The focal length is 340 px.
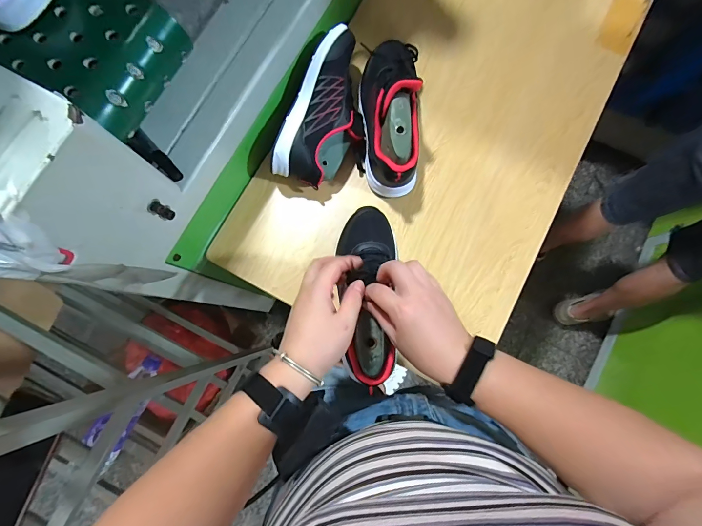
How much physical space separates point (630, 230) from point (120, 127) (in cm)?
169.9

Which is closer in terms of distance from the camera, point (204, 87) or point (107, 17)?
point (107, 17)

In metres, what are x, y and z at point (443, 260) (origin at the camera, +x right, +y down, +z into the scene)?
(0.149, -0.004, 0.556)

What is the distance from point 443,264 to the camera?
55.4 cm

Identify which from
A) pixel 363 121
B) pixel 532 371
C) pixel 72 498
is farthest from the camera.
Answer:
pixel 363 121

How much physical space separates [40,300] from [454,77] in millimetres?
846

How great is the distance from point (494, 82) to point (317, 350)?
0.55 meters

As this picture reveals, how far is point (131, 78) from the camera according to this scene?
0.35m

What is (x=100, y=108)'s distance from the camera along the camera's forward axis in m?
0.34

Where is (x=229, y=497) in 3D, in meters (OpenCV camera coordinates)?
(-0.096, 0.186, 0.272)

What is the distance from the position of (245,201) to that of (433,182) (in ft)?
1.04

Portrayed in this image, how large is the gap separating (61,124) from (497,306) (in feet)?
1.83

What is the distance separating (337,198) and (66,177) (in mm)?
357

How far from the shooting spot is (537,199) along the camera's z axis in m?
0.58

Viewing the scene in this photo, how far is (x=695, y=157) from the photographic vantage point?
646 millimetres

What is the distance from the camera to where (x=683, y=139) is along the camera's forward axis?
2.142ft

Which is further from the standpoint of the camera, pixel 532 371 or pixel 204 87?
pixel 204 87

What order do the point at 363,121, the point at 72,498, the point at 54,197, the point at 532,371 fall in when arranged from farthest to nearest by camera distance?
the point at 363,121, the point at 72,498, the point at 532,371, the point at 54,197

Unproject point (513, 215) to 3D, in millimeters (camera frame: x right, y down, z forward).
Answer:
(272, -79, 575)

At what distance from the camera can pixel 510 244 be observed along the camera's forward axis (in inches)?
22.02

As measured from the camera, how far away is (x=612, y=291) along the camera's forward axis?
105.4cm

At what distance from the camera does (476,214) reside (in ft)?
1.87

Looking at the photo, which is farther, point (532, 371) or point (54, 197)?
point (532, 371)
